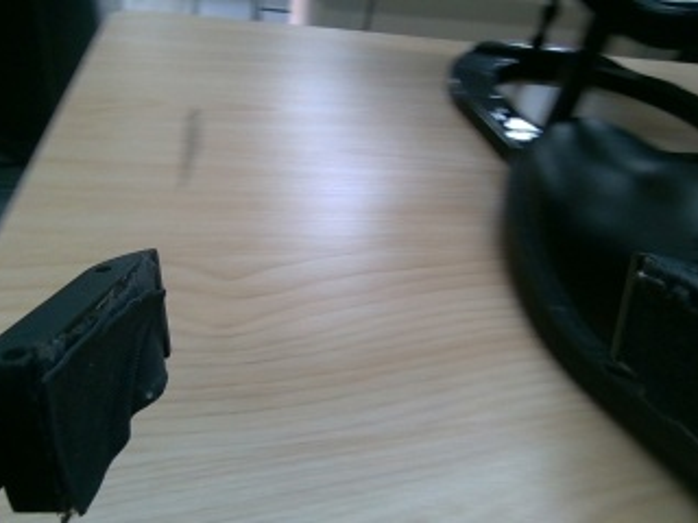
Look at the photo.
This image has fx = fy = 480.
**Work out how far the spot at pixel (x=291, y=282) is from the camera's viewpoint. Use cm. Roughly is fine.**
19 centimetres

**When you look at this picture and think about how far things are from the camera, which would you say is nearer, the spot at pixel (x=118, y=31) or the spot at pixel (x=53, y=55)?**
the spot at pixel (x=118, y=31)

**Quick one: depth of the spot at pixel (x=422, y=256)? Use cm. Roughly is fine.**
22 centimetres

